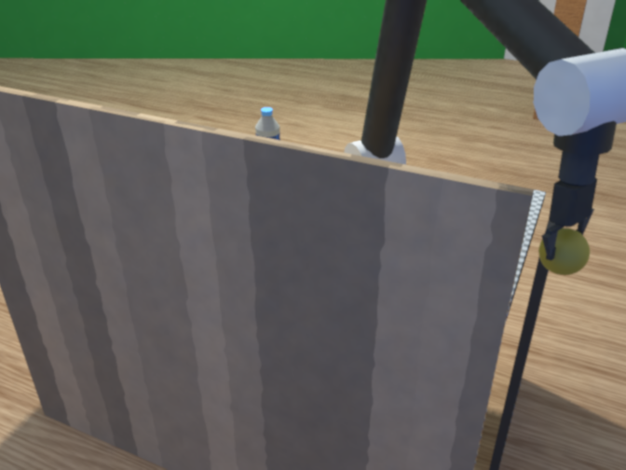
Prompt: Please report the distance between the lens and the ball at x=566, y=253.
(A) 1.0 ft
(B) 2.8 ft
(C) 1.7 ft
Response: B

Prompt: What distance separates point x=351, y=344 from the camera?
(A) 3.8 ft
(B) 1.0 ft
(C) 2.4 ft
(D) 1.6 ft
Response: A

Prompt: Find the real distance, not the image one, between point x=2, y=308 and the ball at x=566, y=253.
(A) 10.6 ft
(B) 4.2 ft
(C) 16.8 ft
(D) 6.7 ft
Response: D

Prompt: Point x=263, y=133 or point x=314, y=393, which one's closer?
(A) point x=314, y=393
(B) point x=263, y=133
Response: A

Prompt: When you look at this picture and think about how far things are from the camera, which would you say is nearer, point x=2, y=308 or point x=384, y=13?
(A) point x=384, y=13
(B) point x=2, y=308
Response: A

